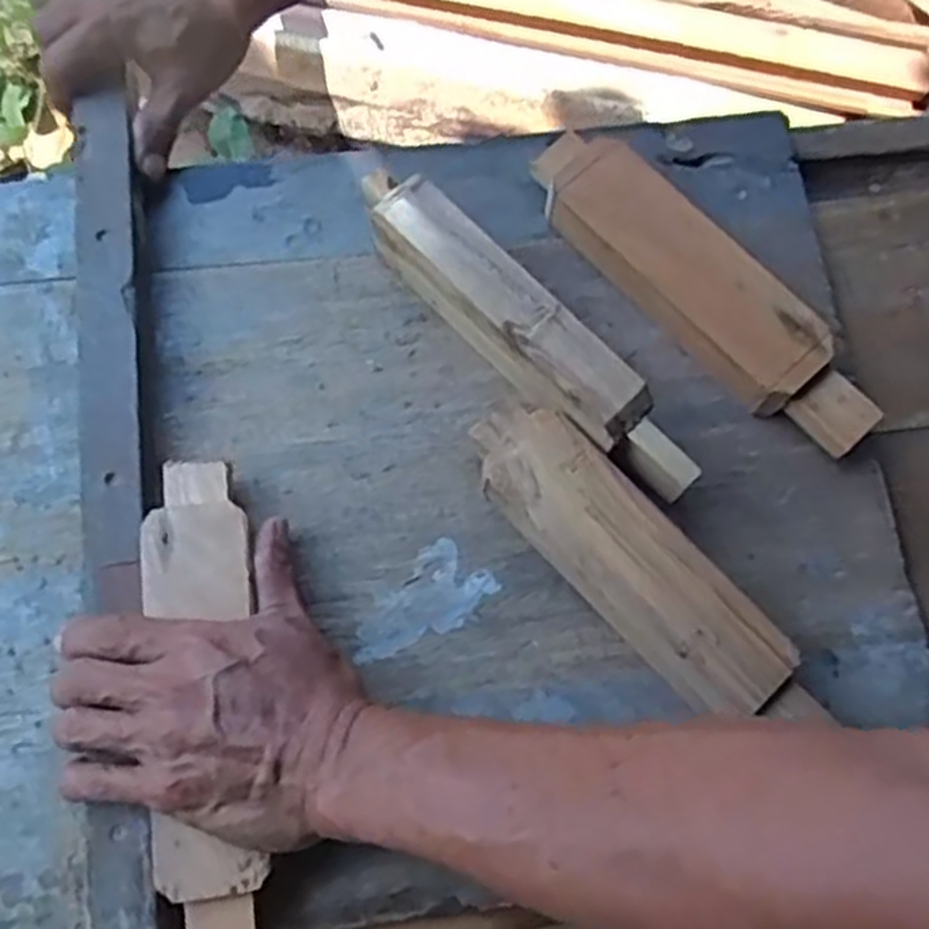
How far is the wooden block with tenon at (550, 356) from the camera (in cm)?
46.5
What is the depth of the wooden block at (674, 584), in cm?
44.4
